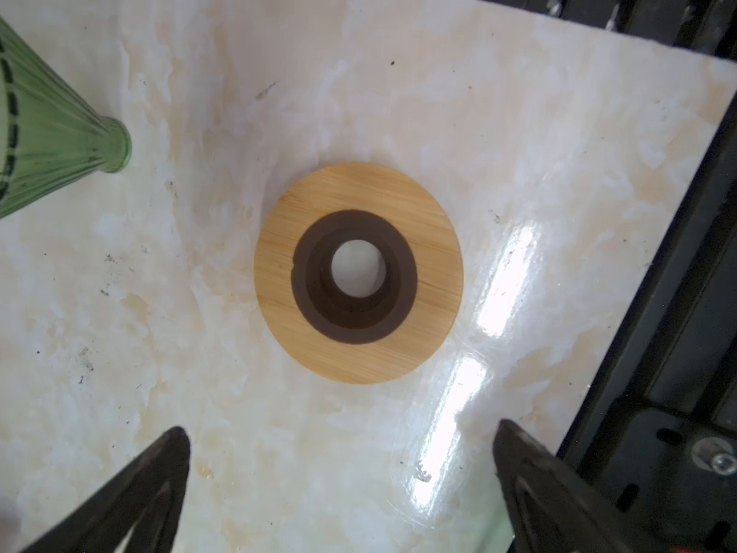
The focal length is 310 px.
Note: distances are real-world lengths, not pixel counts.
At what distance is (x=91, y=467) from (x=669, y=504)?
0.353 m

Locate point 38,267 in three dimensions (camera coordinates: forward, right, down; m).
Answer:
(0.195, -0.229, -0.005)

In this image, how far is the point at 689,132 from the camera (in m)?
0.148

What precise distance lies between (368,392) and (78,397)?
21.1 cm

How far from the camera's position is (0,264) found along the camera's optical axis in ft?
0.649

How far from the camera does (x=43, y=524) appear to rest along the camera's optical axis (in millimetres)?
235

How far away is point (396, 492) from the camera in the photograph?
0.195 m

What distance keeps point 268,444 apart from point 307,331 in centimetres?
9.2

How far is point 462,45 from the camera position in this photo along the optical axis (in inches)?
5.87

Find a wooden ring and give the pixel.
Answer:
(433, 287)

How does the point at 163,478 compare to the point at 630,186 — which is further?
the point at 630,186

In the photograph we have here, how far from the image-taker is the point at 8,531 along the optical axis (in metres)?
0.241

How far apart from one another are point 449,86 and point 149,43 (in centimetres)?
16.9

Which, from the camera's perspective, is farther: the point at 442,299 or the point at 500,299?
the point at 500,299

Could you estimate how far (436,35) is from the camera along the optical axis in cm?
14.9

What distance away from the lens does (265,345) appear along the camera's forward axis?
18.8 cm

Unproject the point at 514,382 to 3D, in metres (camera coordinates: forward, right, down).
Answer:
(0.176, 0.077, 0.053)
